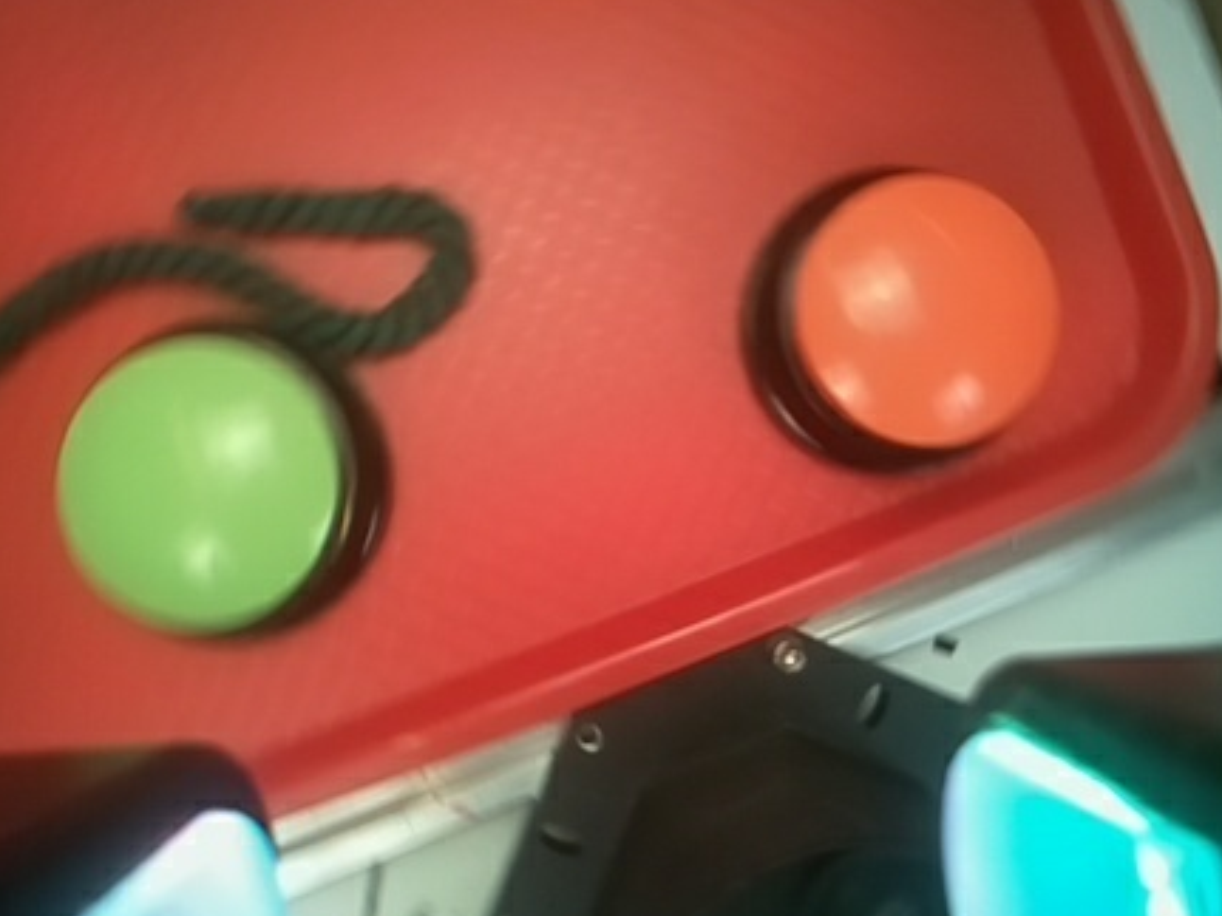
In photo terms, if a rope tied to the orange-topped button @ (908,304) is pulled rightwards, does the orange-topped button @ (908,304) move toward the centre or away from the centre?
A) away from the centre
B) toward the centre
A) away from the centre
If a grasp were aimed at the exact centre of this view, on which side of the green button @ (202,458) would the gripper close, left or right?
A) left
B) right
B) right
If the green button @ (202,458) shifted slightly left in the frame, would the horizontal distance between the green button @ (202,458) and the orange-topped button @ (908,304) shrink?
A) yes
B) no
B) no
